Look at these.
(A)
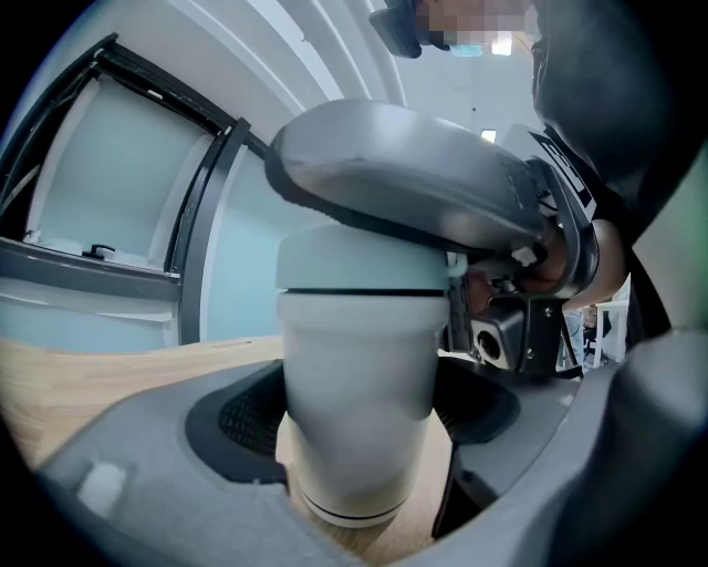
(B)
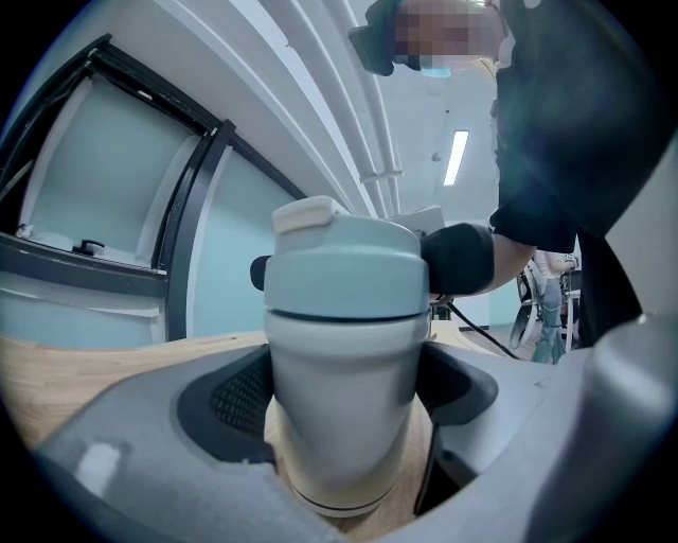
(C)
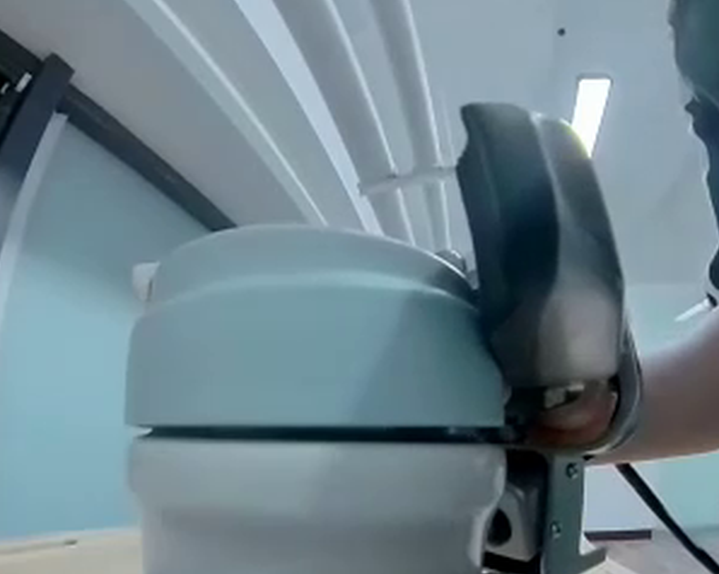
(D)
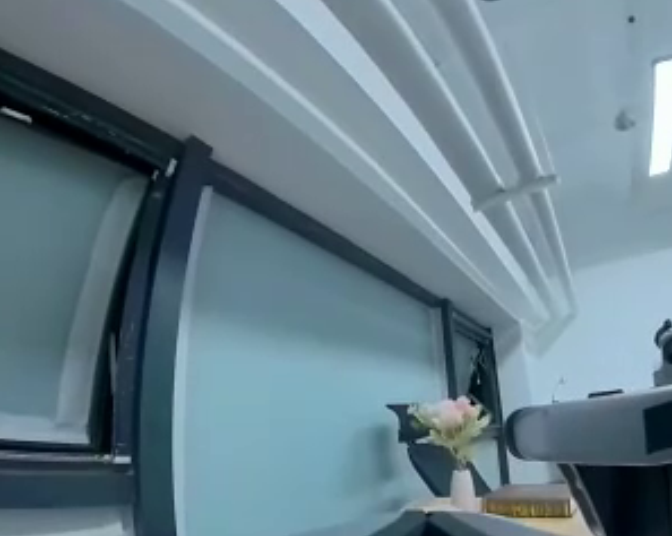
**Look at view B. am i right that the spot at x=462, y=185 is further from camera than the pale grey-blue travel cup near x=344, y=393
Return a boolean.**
True

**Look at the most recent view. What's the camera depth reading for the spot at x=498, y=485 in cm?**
Close to 216.5 cm.

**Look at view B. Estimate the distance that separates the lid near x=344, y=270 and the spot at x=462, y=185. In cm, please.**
Around 449.4 cm, point to point.

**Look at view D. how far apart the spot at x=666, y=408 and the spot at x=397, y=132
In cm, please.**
roughly 136.4 cm

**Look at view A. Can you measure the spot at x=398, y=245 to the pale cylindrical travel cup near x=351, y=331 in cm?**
About 4.6 cm, straight-line.

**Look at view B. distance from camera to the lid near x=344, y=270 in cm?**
It's 5.2 cm away.

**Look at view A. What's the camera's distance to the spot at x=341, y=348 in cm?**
Roughly 7.7 cm.

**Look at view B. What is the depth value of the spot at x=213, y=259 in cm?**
I'd estimate 71.0 cm.

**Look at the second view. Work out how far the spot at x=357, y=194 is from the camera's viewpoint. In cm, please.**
That's 175.4 cm.

